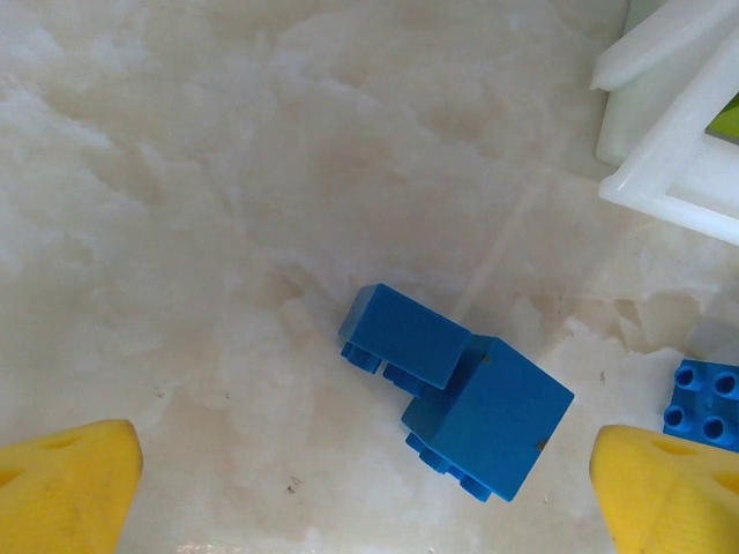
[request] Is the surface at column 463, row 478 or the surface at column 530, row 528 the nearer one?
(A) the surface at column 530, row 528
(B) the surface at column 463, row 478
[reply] (B) the surface at column 463, row 478
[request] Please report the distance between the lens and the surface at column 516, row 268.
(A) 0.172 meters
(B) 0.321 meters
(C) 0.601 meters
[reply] (A) 0.172 meters
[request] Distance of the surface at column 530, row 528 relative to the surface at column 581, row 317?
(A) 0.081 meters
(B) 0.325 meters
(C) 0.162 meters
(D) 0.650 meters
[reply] (A) 0.081 meters
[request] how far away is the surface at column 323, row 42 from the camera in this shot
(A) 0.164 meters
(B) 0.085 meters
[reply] (A) 0.164 meters
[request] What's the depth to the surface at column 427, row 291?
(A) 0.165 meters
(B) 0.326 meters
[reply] (A) 0.165 meters
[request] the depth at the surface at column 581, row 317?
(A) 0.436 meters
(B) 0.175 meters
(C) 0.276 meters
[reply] (B) 0.175 meters
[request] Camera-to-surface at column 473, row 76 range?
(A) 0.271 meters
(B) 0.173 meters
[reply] (B) 0.173 meters
